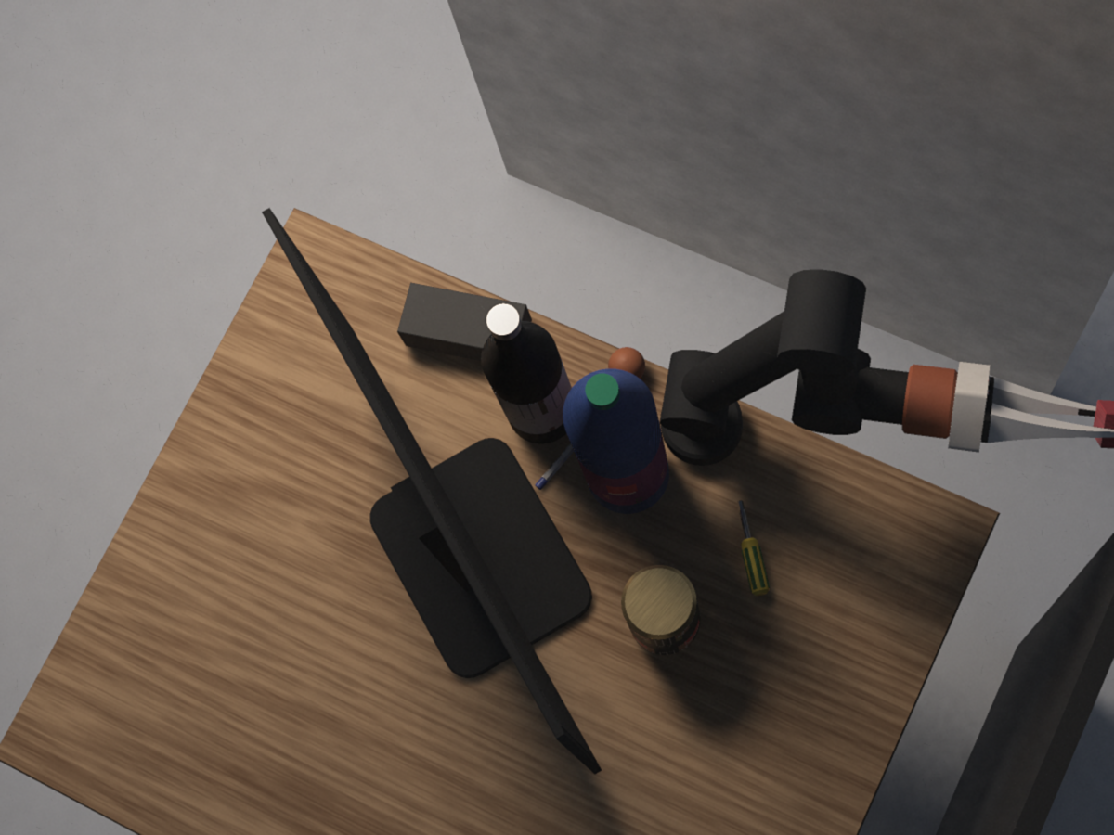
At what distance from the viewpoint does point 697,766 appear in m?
1.836

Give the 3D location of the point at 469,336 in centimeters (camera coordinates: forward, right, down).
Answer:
(193.6, -9.3, -8.7)

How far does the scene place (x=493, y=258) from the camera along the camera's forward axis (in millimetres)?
2736

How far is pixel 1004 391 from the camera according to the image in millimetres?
1702

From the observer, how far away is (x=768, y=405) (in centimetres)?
262.5

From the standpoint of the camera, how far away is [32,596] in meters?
2.672

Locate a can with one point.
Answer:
[661,610]

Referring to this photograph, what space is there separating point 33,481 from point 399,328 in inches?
39.65

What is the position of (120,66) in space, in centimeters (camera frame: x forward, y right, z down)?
(289.8, -69.7, -56.0)

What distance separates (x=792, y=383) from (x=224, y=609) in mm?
1014

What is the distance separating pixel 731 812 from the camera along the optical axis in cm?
182.0

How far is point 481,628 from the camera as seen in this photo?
6.200 feet

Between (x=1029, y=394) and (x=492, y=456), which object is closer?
(x=1029, y=394)

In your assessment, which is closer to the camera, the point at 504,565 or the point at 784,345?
the point at 784,345

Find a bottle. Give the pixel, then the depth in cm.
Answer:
(525, 375), 174.9 cm

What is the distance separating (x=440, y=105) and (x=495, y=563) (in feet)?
3.662

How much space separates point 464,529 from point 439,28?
128.2cm

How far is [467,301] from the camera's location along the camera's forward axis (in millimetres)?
1947

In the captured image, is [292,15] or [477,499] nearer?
[477,499]
